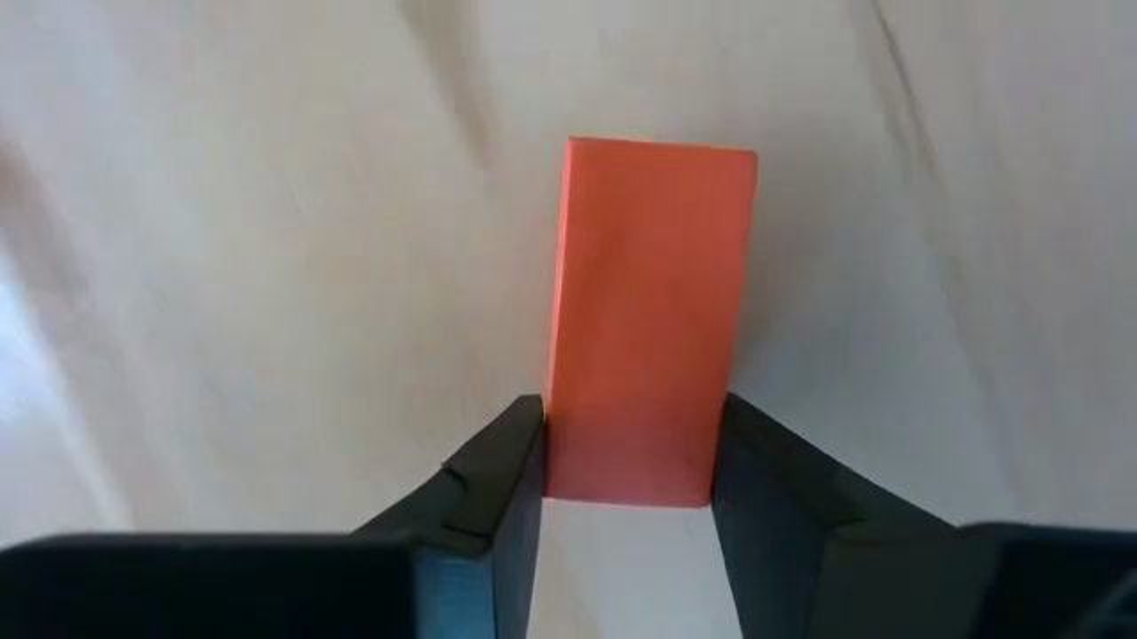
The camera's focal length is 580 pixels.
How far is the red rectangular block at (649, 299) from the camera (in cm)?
9.2
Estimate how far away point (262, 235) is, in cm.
12.5
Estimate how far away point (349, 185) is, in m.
0.123
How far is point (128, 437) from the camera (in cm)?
13.4
